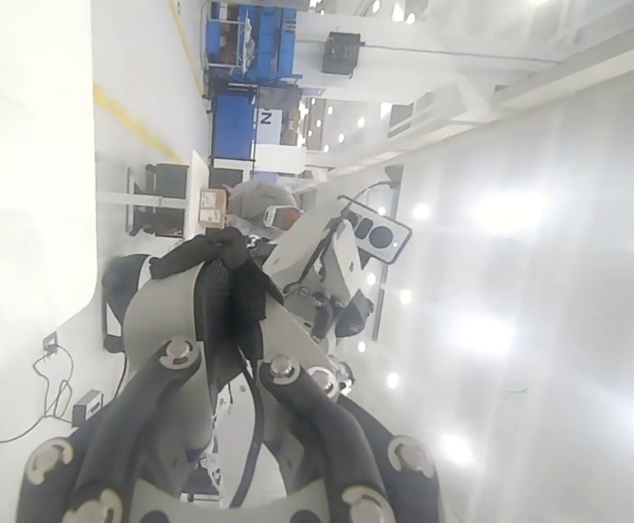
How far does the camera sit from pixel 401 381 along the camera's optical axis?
235.28 inches

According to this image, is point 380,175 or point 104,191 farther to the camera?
point 380,175

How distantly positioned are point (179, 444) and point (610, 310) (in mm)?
4670

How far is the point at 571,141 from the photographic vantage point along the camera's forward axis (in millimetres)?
4439

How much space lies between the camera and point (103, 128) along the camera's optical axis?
6.336 ft

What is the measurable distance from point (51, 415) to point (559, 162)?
16.857ft

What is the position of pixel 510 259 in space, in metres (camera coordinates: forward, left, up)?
(4.816, -2.150, 0.012)

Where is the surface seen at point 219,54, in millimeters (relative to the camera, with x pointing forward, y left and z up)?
(4917, 1420, 2891)

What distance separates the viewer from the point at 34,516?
5.3cm

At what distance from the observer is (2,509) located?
3.856ft

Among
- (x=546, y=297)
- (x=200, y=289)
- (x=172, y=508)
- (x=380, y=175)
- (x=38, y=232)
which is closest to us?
(x=172, y=508)

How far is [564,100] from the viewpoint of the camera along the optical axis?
455.7 centimetres

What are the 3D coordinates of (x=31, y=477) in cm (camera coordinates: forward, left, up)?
(5.7, 5.5, -4.2)

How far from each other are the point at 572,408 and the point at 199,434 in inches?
192.04

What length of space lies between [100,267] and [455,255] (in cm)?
469.3

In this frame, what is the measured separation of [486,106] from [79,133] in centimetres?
552.1

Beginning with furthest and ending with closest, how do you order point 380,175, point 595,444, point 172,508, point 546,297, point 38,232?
1. point 380,175
2. point 546,297
3. point 595,444
4. point 38,232
5. point 172,508

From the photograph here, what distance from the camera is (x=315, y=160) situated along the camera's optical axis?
696.4 centimetres

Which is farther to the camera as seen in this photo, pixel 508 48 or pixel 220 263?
pixel 508 48

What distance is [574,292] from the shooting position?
13.811 feet

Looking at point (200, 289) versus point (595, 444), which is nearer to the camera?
point (200, 289)

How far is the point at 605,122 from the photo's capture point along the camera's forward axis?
13.771 feet

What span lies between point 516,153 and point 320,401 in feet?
18.020
